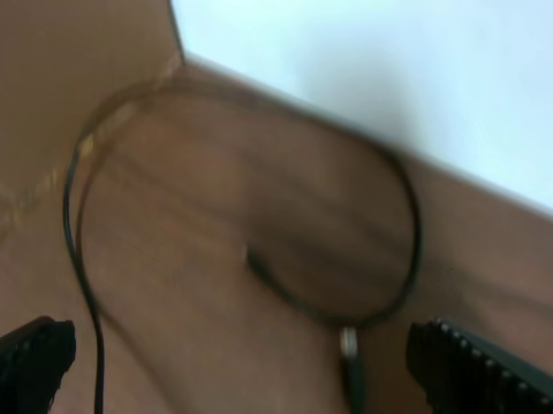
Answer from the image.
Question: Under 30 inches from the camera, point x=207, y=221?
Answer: yes

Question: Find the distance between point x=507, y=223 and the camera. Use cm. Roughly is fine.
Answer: 31 centimetres

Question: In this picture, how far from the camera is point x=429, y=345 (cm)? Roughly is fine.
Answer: 10 centimetres

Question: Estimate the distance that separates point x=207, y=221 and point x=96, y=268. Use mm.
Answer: 98 millimetres

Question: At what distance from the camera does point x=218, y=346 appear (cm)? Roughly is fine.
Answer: 26 centimetres

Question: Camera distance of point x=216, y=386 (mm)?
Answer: 249 millimetres

